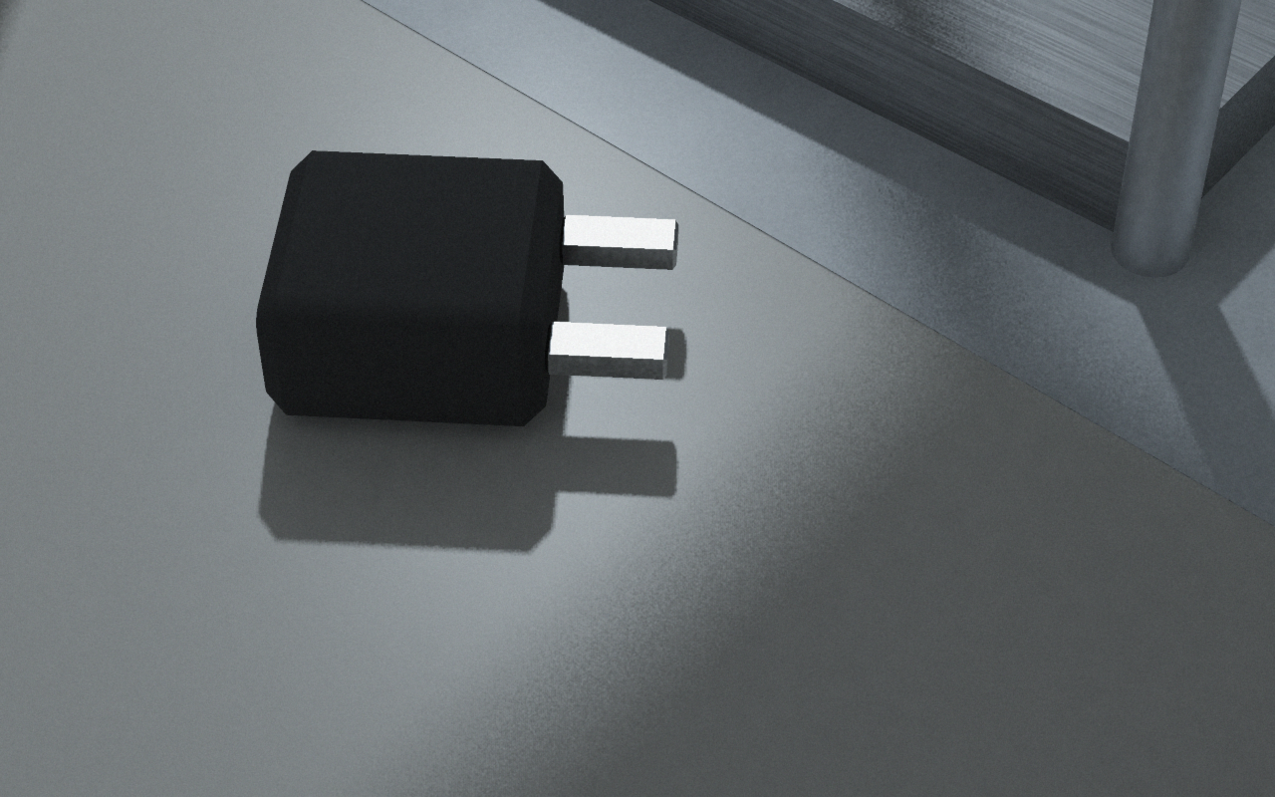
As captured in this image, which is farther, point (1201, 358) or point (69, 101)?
point (69, 101)

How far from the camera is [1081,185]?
0.391 m

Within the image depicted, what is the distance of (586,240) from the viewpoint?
37.2cm

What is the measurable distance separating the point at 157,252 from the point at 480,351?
0.066 metres

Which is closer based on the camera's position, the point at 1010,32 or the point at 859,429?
the point at 859,429

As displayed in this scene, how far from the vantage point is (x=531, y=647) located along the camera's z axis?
0.338m

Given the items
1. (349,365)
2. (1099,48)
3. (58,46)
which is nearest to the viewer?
(349,365)

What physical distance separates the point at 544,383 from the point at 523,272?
0.052 ft

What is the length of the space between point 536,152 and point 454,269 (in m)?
0.055

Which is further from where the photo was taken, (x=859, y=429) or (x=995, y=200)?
(x=995, y=200)

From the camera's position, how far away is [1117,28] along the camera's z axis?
0.398 m

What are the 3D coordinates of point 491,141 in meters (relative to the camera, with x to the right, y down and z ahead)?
(-0.023, -0.040, 0.407)

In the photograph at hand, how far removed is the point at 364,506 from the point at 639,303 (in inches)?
2.15

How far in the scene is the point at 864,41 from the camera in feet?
1.324

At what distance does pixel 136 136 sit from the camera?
408mm

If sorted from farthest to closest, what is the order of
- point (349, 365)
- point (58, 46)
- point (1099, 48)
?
point (58, 46) → point (1099, 48) → point (349, 365)

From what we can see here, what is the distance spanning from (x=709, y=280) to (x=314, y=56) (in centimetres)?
8.2

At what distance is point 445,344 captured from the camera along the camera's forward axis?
35.0 cm

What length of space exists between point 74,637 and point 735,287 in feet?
0.359

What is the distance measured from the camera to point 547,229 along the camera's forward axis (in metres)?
0.363

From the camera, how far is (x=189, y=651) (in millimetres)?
338

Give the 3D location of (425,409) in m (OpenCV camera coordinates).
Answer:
(-0.029, 0.002, 0.359)

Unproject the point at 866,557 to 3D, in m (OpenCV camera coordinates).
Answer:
(0.031, 0.021, 0.348)
